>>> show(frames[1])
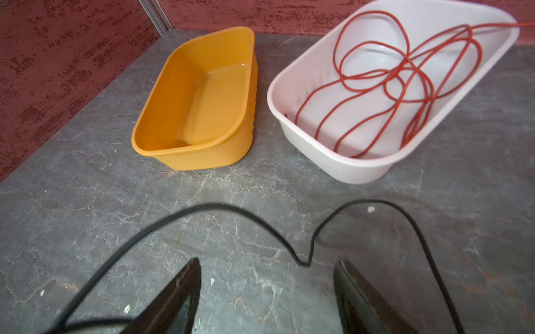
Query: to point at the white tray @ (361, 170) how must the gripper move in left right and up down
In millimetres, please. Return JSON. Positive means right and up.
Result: {"right_mm": 87, "up_mm": 7}
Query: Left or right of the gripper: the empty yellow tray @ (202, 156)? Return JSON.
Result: {"value": "left"}
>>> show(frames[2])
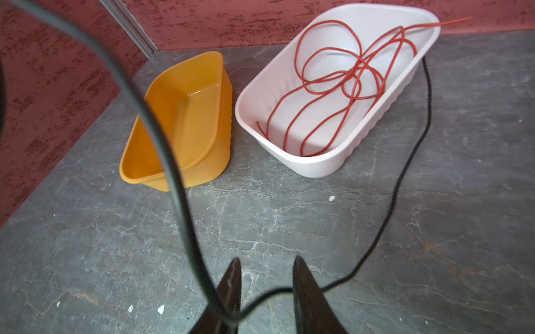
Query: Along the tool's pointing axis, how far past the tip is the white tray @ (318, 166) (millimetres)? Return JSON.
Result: {"value_mm": 111}
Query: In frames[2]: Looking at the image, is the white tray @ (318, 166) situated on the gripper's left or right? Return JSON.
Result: {"value": "right"}
